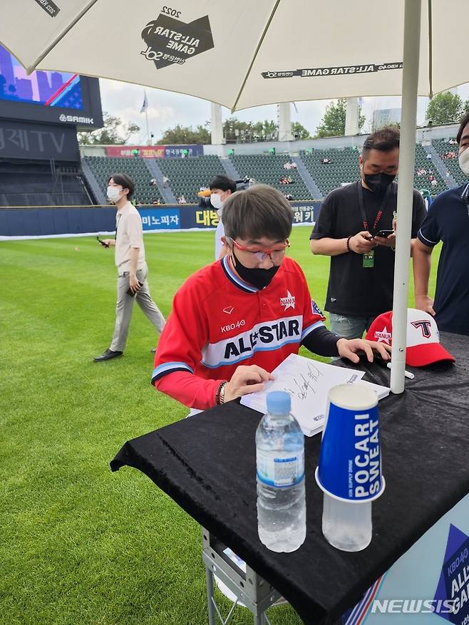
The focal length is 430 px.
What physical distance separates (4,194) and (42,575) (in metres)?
25.0

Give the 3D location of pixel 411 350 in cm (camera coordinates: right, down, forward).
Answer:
(79, 17, 191)

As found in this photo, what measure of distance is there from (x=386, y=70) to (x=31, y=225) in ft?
65.8

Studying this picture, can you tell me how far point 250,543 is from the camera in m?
0.94

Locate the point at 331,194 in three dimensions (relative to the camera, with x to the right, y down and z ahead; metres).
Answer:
(0.70, -0.85, 3.07)

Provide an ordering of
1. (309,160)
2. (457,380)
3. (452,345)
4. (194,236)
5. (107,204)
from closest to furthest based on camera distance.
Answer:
(457,380)
(452,345)
(194,236)
(107,204)
(309,160)

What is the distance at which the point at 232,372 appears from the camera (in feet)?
6.21

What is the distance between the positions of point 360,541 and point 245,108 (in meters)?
2.19

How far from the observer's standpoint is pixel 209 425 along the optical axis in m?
1.42

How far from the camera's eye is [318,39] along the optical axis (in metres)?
2.00

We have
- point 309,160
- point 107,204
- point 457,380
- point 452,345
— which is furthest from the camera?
point 309,160

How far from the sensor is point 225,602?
6.49 feet

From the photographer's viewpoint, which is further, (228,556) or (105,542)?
(105,542)

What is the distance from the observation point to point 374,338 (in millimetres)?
2053

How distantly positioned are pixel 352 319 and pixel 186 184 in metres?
30.3

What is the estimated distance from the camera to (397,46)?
6.79 ft

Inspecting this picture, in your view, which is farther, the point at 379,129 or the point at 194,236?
the point at 194,236

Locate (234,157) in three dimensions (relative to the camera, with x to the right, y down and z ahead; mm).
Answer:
(30, -13184, 36094)

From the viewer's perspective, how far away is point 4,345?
5.57m

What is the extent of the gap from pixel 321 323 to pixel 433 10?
1.47 m

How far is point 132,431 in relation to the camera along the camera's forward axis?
11.1 ft

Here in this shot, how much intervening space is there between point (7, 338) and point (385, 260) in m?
5.16
